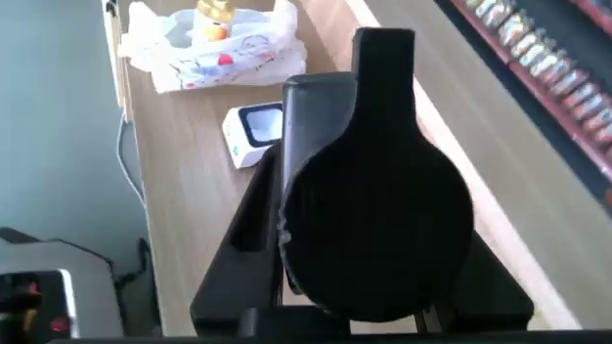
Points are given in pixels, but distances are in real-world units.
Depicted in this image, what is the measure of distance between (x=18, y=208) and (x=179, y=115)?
0.81 meters

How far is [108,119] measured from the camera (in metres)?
1.24

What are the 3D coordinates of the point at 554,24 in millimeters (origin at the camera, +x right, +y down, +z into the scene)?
(873, -516, 1102)

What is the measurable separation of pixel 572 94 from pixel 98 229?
160.7 centimetres

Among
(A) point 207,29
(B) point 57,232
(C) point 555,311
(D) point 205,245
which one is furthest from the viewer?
(B) point 57,232

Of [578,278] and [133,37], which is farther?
[133,37]

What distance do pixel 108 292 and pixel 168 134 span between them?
533 mm

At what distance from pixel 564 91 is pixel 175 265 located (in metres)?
1.28

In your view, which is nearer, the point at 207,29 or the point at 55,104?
the point at 207,29

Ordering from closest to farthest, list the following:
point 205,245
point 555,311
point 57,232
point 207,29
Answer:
point 555,311 < point 205,245 < point 207,29 < point 57,232

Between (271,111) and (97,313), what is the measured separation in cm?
65.7

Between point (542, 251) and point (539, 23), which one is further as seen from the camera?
point (539, 23)

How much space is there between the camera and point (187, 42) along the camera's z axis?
0.62 meters

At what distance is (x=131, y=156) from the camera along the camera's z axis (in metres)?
1.20

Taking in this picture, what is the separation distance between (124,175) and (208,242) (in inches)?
34.13

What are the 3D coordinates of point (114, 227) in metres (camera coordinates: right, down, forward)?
(-0.622, 0.180, 1.035)

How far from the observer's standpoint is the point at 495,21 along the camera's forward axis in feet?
3.91

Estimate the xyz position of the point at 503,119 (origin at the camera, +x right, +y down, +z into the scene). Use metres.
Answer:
(0.259, -0.069, 0.414)

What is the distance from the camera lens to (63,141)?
1.13 metres

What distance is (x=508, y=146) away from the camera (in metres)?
0.39

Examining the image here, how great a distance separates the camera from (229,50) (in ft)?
1.78

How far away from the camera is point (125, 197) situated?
109.9cm

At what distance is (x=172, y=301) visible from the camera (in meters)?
0.40
